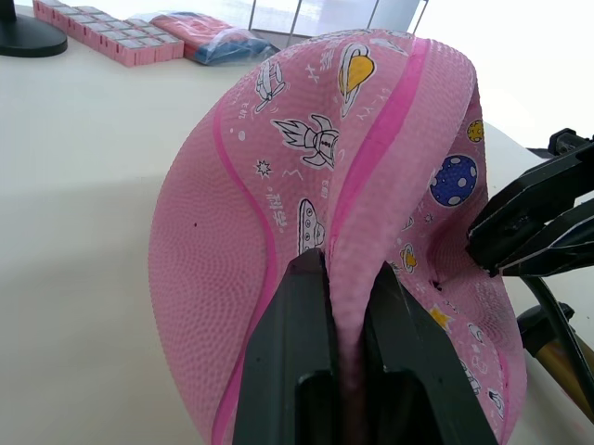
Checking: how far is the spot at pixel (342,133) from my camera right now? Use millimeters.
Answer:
78
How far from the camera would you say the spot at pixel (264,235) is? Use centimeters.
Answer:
12.0
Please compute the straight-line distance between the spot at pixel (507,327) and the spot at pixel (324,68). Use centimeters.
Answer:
12.9
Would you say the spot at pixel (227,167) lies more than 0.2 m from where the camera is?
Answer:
No.
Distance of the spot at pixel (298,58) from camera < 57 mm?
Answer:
No.
